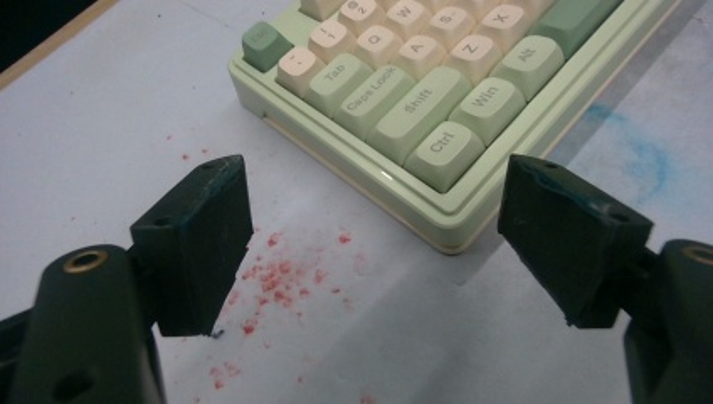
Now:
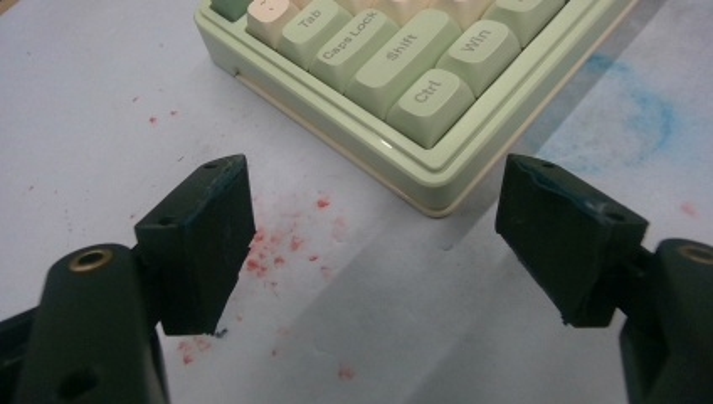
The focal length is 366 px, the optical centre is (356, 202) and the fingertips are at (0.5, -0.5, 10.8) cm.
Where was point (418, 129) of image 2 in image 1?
[434, 176]
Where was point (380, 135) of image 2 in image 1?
[398, 179]
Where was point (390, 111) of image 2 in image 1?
[408, 159]
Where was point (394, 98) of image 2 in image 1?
[411, 147]
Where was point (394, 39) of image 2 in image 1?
[411, 93]
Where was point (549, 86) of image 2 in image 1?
[552, 135]
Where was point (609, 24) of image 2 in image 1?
[607, 77]
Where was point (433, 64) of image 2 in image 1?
[446, 117]
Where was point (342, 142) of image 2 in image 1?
[362, 183]
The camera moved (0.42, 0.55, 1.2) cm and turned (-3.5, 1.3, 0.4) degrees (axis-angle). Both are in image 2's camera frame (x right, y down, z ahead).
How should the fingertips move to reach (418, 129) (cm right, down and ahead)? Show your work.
In image 1: (434, 176)
Lens distortion: small
Corrected for the turn = (434, 176) rotated by (3.5, -1.3, -0.4) degrees = (426, 153)
Parallax in y = 153 - 129 = 24 px
Pixels from centre = 153 - 202 = -49 px
Depth = (focal length × move down - pixels from centre × move ahead) / parallax = (366 × 0.55 - (-49) × 1.2) / 24 = (201.3 - (-58.8)) / 24 = 260.1 / 24 = 10.8 cm
Right of the camera = (x - centre x) × depth / focal length = (418 - 356) × 10.8 / 366 = 1.8 cm
Down from the camera = (y - centre y) × depth / focal length = (129 - 202) × 10.8 / 366 = -2.2 cm
Offset = (right, down, depth) - fingertips = (1.8, -2.2, 10.8) - (0.5, -0.5, 10.8) = (1.3, -1.7, 0.0) cm
Is that point where the fingertips would close? maybe
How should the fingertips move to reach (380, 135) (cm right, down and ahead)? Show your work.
In image 1: (398, 179)
Lens distortion: small
Corrected for the turn = (398, 179) rotated by (3.5, -1.3, -0.4) degrees = (390, 156)
Parallax in y = 156 - 135 = 21 px
Pixels from centre = 156 - 202 = -46 px
Depth = (focal length × move down - pixels from centre × move ahead) / parallax = (366 × 0.55 - (-46) × 1.2) / 21 = (201.3 - (-55.2)) / 21 = 256.5 / 21 = 12.2 cm
Right of the camera = (x - centre x) × depth / focal length = (380 - 356) × 12.2 / 366 = 0.8 cm
Down from the camera = (y - centre y) × depth / focal length = (135 - 202) × 12.2 / 366 = -2.2 cm
Offset = (right, down, depth) - fingertips = (0.8, -2.2, 12.2) - (0.5, -0.5, 10.8) = (0.3, -1.7, 1.4) cm
Is that point where the fingertips would close? no
